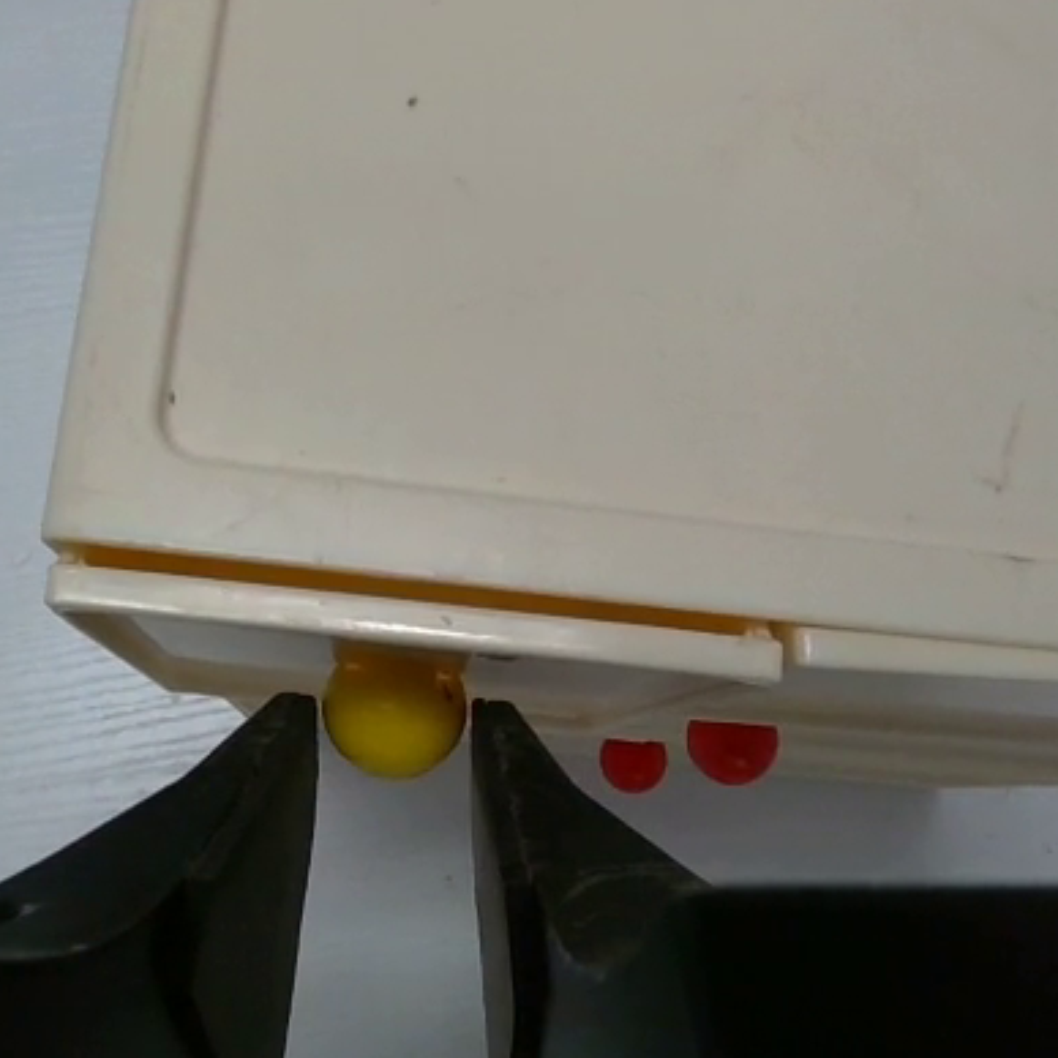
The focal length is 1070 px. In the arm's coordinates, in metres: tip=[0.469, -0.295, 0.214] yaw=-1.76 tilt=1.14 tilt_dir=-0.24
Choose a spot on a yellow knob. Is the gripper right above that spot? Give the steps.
Yellow knob: pixel (391, 707)
Going straight down, the gripper lands at: (390, 722)
Gap right in the image ≈ 0.000 m
Gap up in the image ≈ 0.000 m
Image right, in the arm's axes = (cos(yaw), sin(yaw)) = (cos(-1.76), sin(-1.76)) = (-0.188, -0.982)
Image up, in the arm's axes = (-sin(yaw), cos(yaw)) = (0.982, -0.188)
Move = gap right × image right + gap up × image up = 0.000 × (-0.188, -0.982) + 0.000 × (0.982, -0.188) = (0.000, 0.000) m
Goal = tip + move = (0.469, -0.295) + (0.000, 0.000) = (0.469, -0.295) m
Distance to move = √(0.000² + 0.000²) = 0.000 m
Lined up (within 0.02 m)? 0.000 < 0.02, so yes
